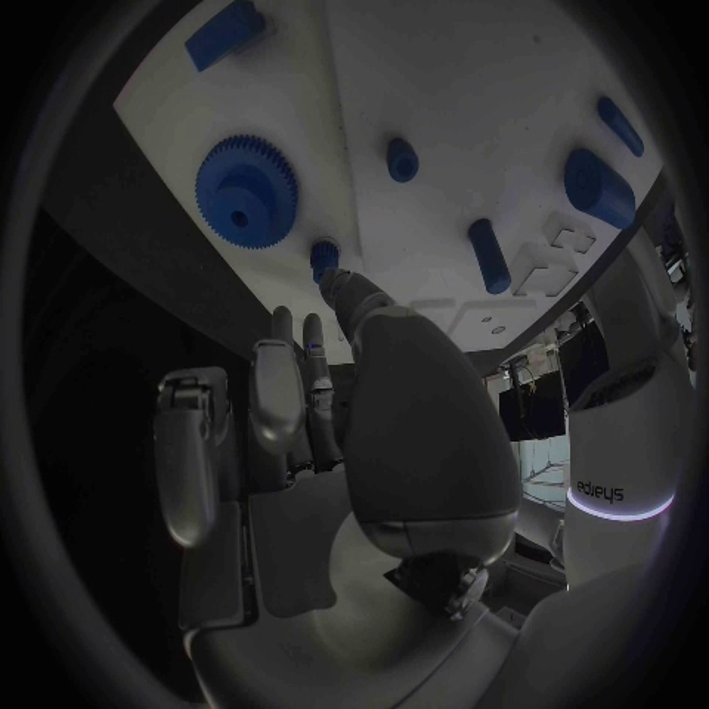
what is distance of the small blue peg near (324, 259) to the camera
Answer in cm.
13.1 centimetres
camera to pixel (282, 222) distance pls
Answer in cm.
10.4 centimetres
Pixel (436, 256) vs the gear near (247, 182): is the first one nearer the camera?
no
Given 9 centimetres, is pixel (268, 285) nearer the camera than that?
no
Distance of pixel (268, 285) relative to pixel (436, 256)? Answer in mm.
147 millimetres
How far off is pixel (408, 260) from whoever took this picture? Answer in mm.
134 millimetres
